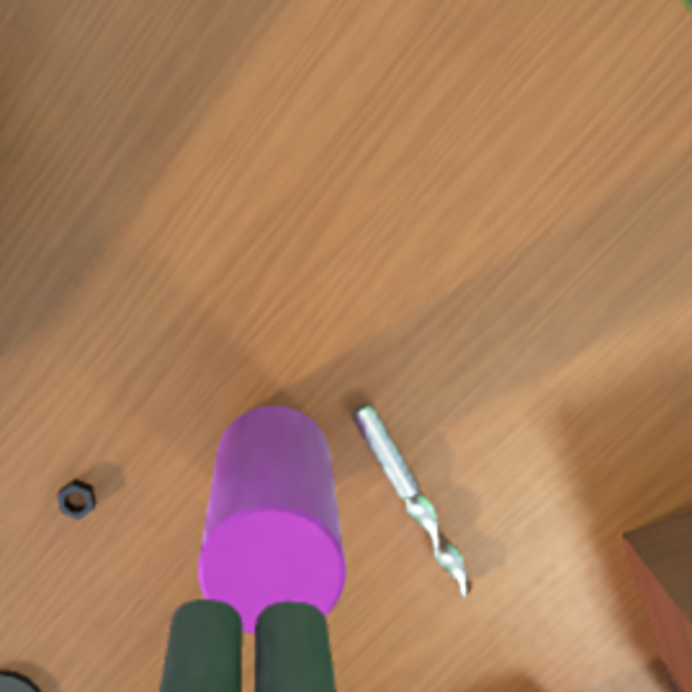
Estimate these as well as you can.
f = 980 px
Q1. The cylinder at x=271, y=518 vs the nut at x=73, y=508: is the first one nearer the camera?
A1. yes

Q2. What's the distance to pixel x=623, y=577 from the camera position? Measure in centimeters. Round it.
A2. It's 29 centimeters away.

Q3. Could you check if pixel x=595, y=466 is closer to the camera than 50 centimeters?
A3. yes

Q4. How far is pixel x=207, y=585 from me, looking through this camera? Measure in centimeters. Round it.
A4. Pixel x=207, y=585 sits about 21 centimeters away.

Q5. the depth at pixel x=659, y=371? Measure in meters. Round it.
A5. Estimated at 0.28 meters.

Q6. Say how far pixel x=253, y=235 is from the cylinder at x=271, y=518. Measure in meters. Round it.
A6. Straight line: 0.09 meters.

